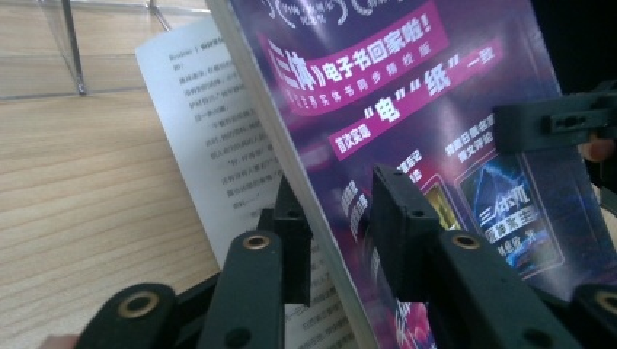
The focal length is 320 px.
the point at 556,192 z-depth (millimeters) ... 169
white inner page in frame ... Y
